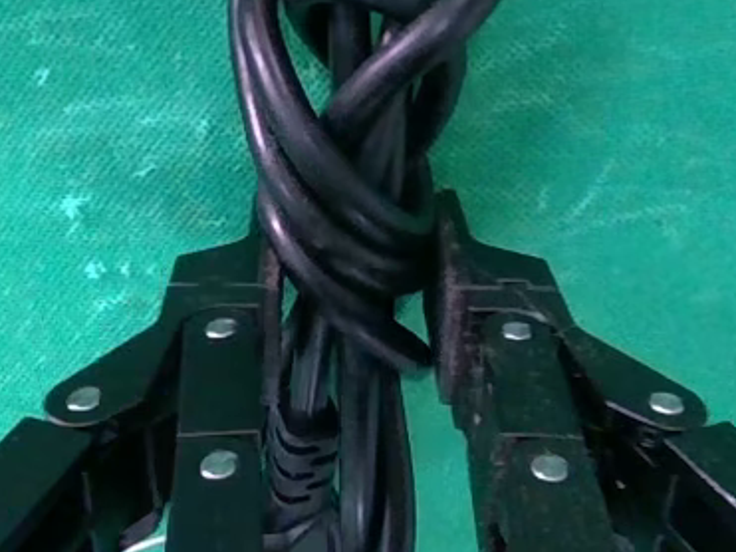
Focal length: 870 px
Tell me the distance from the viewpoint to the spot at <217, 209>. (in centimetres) Somewhere near 17.6 cm.
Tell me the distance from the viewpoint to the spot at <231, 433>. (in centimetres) Somewhere near 10.0 cm.
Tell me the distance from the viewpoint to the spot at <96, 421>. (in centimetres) Somewhere near 10.3 cm.
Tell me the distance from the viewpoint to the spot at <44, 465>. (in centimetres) Somewhere near 9.6 cm.
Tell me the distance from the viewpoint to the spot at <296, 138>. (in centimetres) Somewhere near 13.3 cm.
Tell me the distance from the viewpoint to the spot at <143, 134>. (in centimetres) Somewhere near 16.9 cm.
